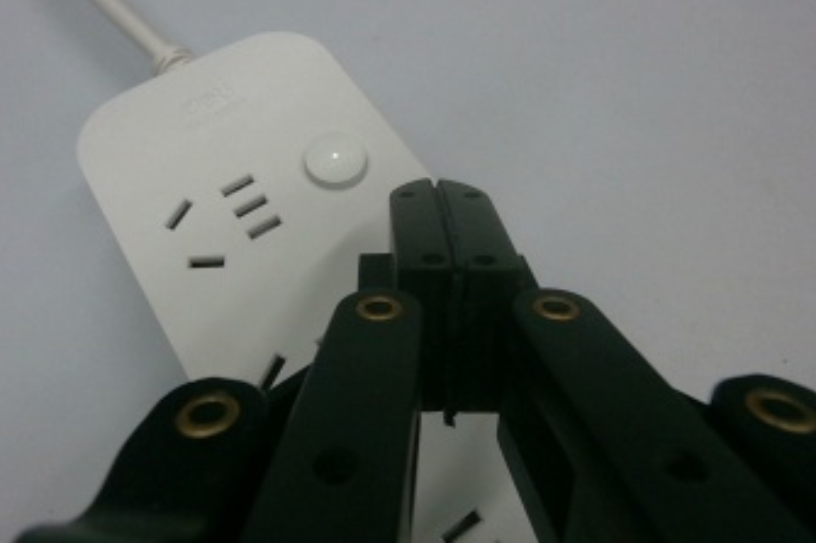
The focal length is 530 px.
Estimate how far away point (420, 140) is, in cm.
16.8
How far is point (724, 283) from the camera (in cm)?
15.1
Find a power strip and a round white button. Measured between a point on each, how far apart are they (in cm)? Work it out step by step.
Power strip: pixel (235, 252), depth ≈ 11.5 cm
Round white button: pixel (334, 161), depth ≈ 12.4 cm
Gap across the image ≈ 3.0 cm
Depth gap = 12.4 − 11.5 = 0.9 cm
Total distance = √(gap across the image² + depth gap²) = √(3.0² + 0.9²) = 3.1 cm
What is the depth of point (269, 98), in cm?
13.2
